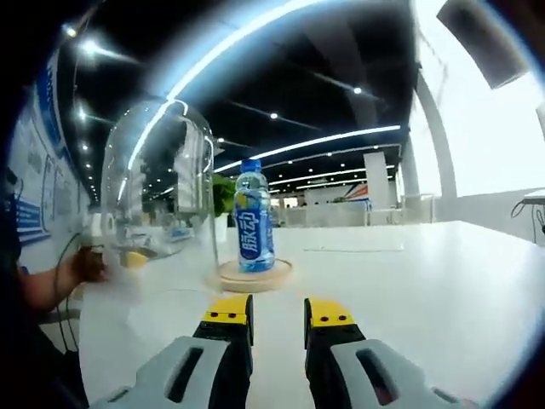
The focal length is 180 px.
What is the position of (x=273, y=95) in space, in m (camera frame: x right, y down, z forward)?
(-0.099, -1.950, 2.620)

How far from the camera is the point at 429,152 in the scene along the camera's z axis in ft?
7.018

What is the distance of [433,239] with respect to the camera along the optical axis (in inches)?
16.04

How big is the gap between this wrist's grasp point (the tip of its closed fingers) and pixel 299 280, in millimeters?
187

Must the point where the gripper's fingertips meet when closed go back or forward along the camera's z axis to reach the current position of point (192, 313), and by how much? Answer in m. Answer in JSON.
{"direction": "forward", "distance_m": 0.053}

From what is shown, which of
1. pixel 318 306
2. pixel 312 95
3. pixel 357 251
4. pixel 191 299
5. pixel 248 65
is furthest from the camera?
pixel 312 95

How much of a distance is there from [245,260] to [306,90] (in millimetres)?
3096

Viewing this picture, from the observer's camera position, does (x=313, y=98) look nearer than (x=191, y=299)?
No

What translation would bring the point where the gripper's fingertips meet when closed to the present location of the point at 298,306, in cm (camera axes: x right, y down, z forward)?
(1.3, 6.8, 7.9)

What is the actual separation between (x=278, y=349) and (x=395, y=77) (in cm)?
351.5

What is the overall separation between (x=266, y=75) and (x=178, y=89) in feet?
4.286

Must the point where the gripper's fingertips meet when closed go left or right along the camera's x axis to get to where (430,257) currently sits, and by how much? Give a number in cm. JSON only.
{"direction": "right", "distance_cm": 31.6}

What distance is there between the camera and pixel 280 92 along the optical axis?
8.391 feet

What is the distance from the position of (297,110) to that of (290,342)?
3.582m

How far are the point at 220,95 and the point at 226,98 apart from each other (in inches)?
5.00

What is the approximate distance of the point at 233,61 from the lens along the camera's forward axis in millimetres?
1787

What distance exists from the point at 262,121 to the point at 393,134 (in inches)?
127.35

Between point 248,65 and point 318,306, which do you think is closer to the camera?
point 318,306

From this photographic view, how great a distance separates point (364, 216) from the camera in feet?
3.614

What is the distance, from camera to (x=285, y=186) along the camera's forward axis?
526.5 cm

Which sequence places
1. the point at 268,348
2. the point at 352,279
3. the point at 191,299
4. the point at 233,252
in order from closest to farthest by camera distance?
1. the point at 268,348
2. the point at 191,299
3. the point at 352,279
4. the point at 233,252

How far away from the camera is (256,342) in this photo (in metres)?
0.135

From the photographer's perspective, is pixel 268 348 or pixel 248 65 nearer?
pixel 268 348

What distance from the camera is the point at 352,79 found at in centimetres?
218.9

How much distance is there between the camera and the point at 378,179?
4249mm

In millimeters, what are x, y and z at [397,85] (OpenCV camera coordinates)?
(2071, -2190, 2095)

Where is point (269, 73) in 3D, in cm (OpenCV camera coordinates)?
(-15.0, -201.5, 211.3)
